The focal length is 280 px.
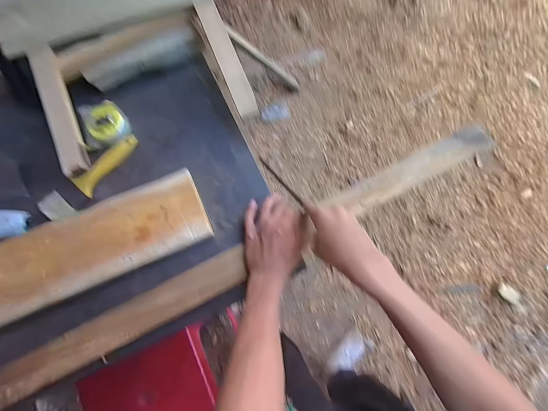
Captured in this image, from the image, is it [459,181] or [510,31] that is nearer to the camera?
[459,181]

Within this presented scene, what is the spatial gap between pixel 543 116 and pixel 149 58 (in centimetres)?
150.6

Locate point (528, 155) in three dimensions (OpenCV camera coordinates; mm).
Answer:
(1031, -200, 1109)

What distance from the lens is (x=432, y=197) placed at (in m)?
1.09

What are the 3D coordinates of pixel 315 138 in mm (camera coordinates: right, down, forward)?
(184, -292, 1221)

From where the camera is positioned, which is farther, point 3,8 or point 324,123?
point 324,123

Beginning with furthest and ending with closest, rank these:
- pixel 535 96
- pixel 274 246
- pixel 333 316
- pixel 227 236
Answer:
pixel 535 96 > pixel 333 316 > pixel 227 236 > pixel 274 246

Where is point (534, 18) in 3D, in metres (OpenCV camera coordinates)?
(1.190, -0.852, 1.267)

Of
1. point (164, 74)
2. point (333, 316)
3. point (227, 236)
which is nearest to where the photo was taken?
point (227, 236)

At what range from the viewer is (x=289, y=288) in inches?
42.11

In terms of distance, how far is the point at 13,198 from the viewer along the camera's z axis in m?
0.45

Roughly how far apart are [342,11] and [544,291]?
1.43 m

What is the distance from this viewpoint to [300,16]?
4.105ft

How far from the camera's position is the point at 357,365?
0.98 m

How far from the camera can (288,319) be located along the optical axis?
41.30 inches

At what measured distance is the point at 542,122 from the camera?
1150mm

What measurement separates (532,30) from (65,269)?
6.301 ft

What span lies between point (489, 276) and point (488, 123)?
2.053 feet

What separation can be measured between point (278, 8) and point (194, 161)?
3.588 feet

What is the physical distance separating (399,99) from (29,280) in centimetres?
133.2

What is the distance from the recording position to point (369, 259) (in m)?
0.29

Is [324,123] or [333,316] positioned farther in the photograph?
[324,123]

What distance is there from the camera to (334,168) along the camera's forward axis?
3.870 ft
